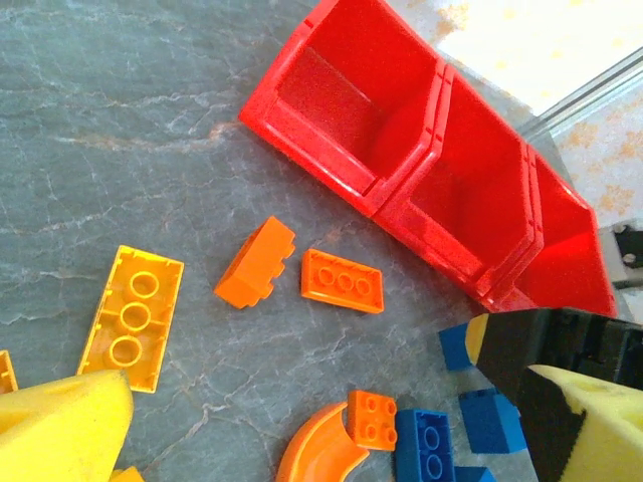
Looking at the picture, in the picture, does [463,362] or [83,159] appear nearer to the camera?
[83,159]

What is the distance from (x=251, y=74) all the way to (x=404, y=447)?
0.984 feet

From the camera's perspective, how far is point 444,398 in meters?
0.300

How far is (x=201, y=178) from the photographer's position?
10.14 inches

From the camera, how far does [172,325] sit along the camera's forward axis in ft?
0.687

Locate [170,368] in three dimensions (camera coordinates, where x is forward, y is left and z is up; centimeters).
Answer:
(20.0, 7.5, -6.4)

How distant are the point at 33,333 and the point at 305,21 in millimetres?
238

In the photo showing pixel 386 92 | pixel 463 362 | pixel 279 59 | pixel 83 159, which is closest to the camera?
pixel 83 159

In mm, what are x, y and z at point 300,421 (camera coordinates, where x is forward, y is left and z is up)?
(228, 9, -104)

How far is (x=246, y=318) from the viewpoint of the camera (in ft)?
0.772

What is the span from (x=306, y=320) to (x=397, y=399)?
0.087 metres

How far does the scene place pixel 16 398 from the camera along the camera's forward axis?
0.080m

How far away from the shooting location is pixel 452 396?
30.5 cm

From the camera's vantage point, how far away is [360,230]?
323mm

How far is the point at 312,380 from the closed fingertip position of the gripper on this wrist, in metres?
0.158

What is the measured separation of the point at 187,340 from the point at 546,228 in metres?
0.417

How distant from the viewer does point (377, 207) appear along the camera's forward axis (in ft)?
0.954

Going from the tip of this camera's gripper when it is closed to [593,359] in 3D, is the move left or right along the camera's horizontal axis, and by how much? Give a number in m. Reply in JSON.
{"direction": "right", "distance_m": 0.147}

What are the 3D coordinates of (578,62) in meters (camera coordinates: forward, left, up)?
(0.673, -0.450, 0.308)

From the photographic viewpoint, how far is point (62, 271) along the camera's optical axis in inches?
7.51

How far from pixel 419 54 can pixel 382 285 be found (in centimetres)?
22.1

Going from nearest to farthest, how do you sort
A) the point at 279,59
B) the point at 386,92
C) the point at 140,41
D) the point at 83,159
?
the point at 83,159, the point at 279,59, the point at 140,41, the point at 386,92

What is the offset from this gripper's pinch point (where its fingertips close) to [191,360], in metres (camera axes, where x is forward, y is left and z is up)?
(0.114, 0.067, -0.028)

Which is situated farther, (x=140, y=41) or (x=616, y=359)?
(x=140, y=41)

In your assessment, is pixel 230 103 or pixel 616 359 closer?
pixel 616 359

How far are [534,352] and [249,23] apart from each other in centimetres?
34.5

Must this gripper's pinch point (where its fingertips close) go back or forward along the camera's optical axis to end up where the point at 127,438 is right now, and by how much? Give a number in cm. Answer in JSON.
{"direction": "forward", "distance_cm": 8.4}
